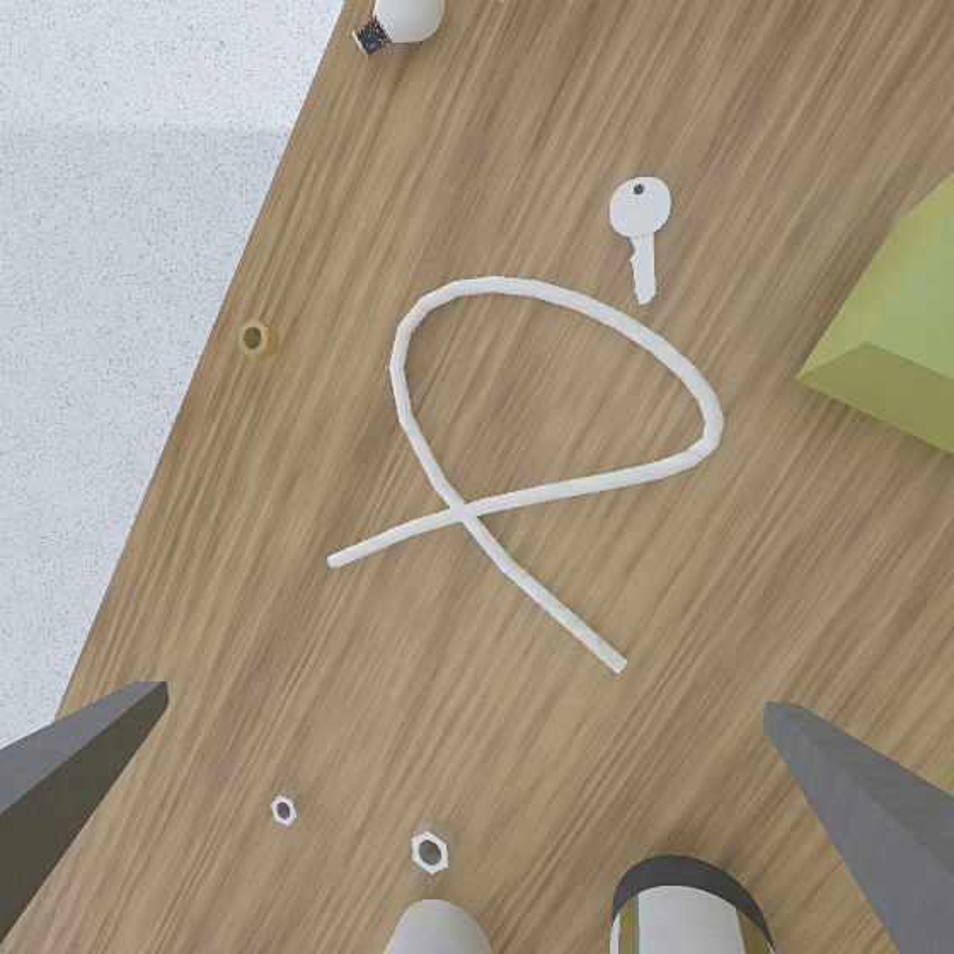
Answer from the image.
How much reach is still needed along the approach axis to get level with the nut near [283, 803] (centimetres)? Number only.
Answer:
12.6
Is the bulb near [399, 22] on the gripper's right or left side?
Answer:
left
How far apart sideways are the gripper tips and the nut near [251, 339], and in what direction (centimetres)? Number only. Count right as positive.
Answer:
-10.9
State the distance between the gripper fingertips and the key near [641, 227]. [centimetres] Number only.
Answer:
18.0
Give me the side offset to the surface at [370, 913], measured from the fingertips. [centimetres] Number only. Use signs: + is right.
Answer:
-4.9
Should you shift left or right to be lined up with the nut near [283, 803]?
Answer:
left
